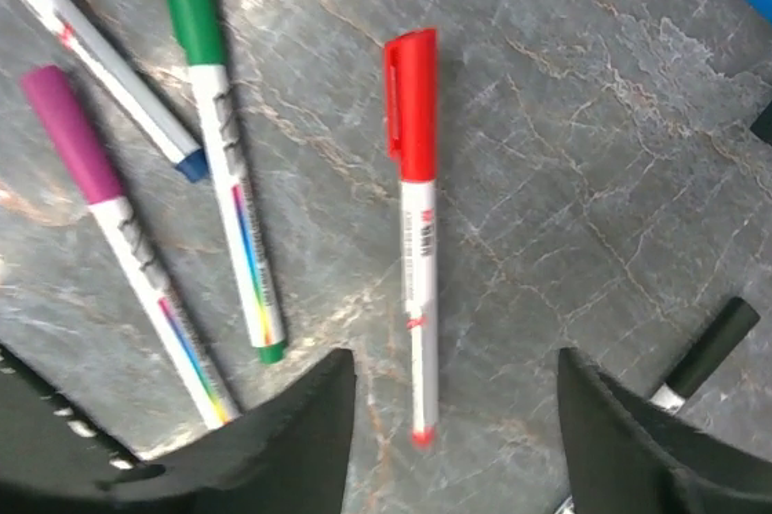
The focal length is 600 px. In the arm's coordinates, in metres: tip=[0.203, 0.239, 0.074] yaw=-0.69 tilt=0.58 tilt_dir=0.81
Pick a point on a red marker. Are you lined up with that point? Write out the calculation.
Red marker: at (412, 51)
Where the gripper would land: (452, 284)
Offset right in the picture: about -0.011 m
Offset up in the picture: about 0.074 m
Picture right, in the arm's axes = (cos(yaw), sin(yaw)) = (cos(-0.69), sin(-0.69)) = (0.771, -0.637)
Picture up, in the arm's axes = (-sin(yaw), cos(yaw)) = (0.637, 0.771)
Move = offset right * picture right + offset up * picture up = -0.011 * (0.771, -0.637) + 0.074 * (0.637, 0.771) = (0.039, 0.064) m
New position = tip + move = (0.203, 0.239) + (0.039, 0.064) = (0.242, 0.303) m
Distance to move = sqrt(0.039^2 + 0.064^2) = 0.075 m
Lined up (within 0.02 m)? 0.075 >= 0.02, so no
